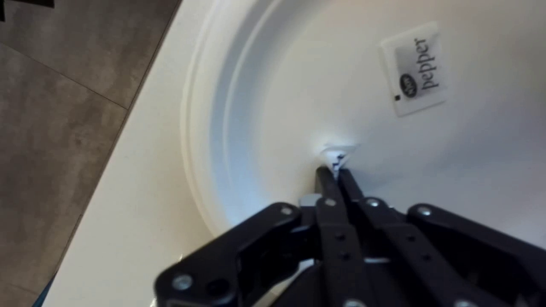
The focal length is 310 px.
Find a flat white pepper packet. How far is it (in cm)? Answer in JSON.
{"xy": [420, 70], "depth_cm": 15.0}
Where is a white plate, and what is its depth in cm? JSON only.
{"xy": [286, 102], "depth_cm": 15.5}
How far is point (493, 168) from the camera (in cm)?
17.1
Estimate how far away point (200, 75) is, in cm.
14.5
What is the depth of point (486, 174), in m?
0.172
